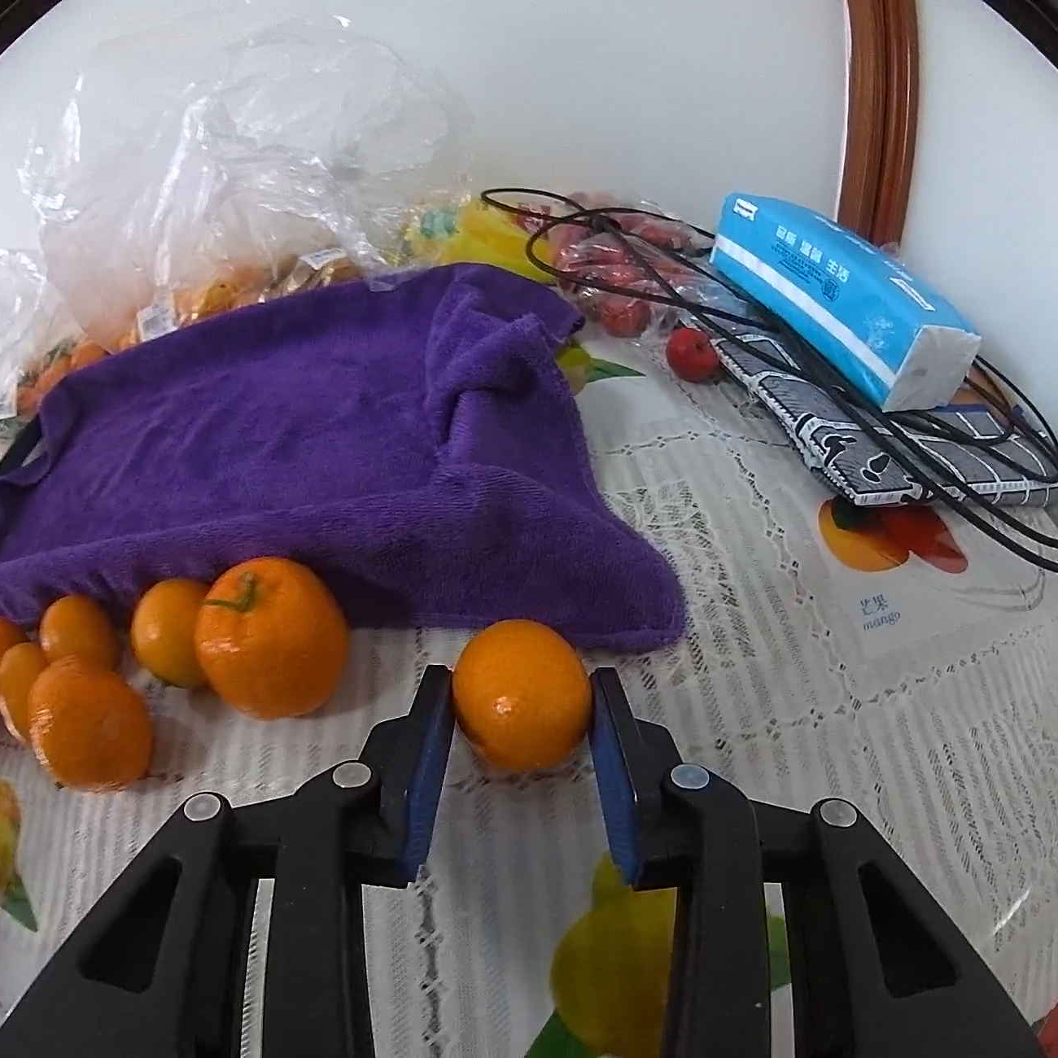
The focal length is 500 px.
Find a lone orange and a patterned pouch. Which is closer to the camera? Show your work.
Lone orange: at (522, 692), depth ≈ 10.2 cm
Patterned pouch: at (848, 459), depth ≈ 15.7 cm
Depths: 10.2 < 15.7
Closer: lone orange
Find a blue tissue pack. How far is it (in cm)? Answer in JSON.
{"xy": [837, 298], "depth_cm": 18.6}
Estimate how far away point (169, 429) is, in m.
0.226
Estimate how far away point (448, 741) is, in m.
0.100
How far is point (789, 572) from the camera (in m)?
0.149
